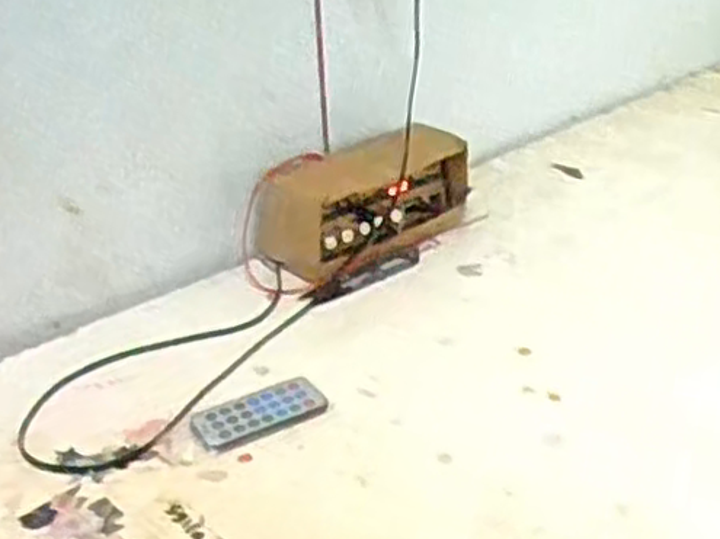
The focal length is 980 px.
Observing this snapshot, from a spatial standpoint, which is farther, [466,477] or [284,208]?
[284,208]

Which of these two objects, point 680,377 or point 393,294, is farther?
point 393,294

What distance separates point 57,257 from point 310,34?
0.268 m

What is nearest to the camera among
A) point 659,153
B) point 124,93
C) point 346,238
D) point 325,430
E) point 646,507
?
point 646,507

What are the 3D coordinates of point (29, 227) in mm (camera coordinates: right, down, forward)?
(-231, -30, 700)

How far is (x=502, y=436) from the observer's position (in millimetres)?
611

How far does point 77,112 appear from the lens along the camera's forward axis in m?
0.696

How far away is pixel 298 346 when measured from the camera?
70.2cm

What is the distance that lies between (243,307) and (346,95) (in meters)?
0.213

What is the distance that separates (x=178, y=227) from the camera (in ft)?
2.529

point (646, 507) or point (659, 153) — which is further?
point (659, 153)

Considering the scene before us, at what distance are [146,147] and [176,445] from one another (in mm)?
239

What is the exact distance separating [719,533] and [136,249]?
46.0cm

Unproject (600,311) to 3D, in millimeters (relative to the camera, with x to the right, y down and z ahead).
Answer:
(184, 32, 741)

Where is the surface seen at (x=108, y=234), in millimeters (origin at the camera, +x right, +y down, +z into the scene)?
(-186, -26, 737)

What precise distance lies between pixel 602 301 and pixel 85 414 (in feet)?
1.278

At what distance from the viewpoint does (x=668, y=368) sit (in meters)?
0.686

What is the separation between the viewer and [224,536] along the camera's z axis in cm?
54.9

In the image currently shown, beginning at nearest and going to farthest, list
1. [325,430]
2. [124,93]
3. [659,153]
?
1. [325,430]
2. [124,93]
3. [659,153]

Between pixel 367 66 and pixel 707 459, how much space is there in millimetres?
441

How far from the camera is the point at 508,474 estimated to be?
578 mm

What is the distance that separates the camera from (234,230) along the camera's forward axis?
799 millimetres

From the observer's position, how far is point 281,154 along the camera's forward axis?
807 mm
